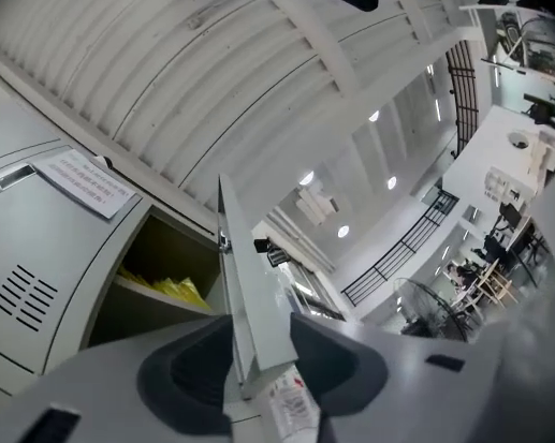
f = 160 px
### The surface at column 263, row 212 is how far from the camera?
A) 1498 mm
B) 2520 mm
A

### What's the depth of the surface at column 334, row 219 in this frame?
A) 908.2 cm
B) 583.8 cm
B

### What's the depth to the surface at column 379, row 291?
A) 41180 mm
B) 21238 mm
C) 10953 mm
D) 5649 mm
D

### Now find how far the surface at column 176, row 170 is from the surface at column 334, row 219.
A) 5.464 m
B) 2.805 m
A

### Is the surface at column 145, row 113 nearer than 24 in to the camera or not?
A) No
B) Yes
A

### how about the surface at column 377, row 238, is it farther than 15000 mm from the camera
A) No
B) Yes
A

